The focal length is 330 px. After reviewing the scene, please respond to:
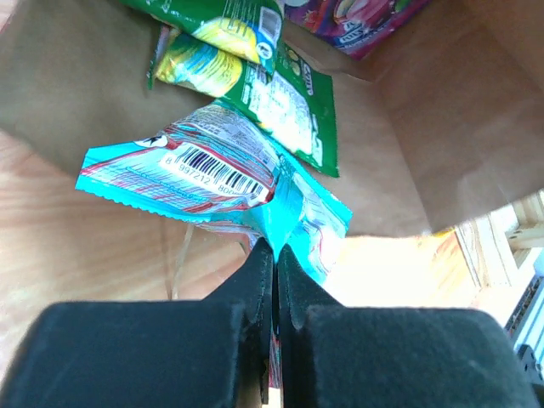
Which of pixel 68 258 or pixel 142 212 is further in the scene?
pixel 142 212

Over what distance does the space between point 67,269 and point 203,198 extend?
0.118 metres

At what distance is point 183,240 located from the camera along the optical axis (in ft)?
0.760

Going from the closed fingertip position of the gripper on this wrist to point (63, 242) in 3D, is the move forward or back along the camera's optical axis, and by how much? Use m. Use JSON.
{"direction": "forward", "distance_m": 0.040}

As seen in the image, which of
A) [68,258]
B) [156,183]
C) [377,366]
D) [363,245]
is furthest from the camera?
[363,245]

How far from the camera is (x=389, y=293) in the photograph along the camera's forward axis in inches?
13.85

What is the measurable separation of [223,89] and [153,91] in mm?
51

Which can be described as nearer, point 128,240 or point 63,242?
point 63,242

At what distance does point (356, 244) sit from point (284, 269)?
0.244 metres

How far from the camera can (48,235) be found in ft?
0.609

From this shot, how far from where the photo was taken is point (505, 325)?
50.1cm

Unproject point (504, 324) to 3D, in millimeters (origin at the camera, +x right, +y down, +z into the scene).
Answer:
(346, 178, 499)

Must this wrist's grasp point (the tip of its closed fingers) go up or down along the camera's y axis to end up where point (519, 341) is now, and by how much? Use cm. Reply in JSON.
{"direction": "down", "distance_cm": 19.1}

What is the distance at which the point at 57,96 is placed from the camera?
0.192m

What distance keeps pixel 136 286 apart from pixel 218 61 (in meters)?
0.153

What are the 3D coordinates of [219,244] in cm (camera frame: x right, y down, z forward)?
(-4.3, 2.8, 24.7)

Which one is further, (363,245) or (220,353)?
(363,245)

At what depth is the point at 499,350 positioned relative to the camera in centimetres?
3.2

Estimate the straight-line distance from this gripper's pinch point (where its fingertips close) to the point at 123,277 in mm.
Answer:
112

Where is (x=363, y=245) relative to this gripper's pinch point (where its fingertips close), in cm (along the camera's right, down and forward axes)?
(9.0, 2.1, 19.3)

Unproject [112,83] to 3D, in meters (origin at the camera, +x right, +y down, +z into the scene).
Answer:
(-0.106, -0.080, 0.212)

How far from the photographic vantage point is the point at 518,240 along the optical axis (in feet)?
1.626

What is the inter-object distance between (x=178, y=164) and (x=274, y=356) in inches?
2.87

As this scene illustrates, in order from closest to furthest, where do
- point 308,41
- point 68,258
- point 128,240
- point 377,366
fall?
point 377,366 < point 68,258 < point 128,240 < point 308,41

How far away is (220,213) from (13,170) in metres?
0.136

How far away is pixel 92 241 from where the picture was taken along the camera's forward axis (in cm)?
19.8

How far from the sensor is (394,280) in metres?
0.361
